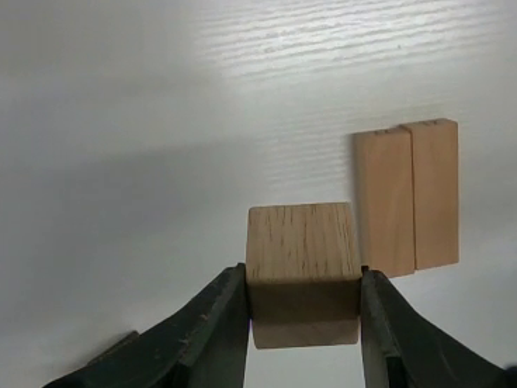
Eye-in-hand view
Q1. If the gripper picked up the tan cube near (302, 263), would it bring it closer to the camera or farther from the camera to place it at the tan block near (384, 176)?
A1. farther

Q2. With the tan block near (384, 176) as the fixed target, is the tan cube near (302, 263) moved down or up in the image?
A2. up

Q3. The tan block near (384, 176) is the target. Which way does the tan cube near (302, 263) have to move in the image to reach it, right or left?
A3. right

Q4. Does the tan cube near (302, 263) stay within the width that fits between gripper fingers opened to 0.07 meters? (yes/no)
A4. yes

